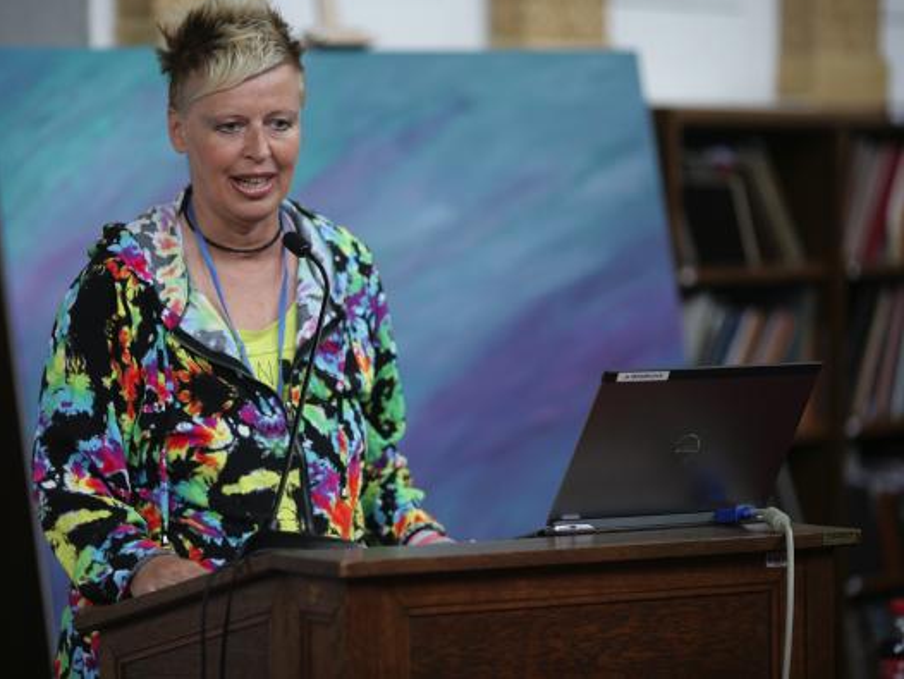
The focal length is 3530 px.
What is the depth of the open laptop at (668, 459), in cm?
487.5
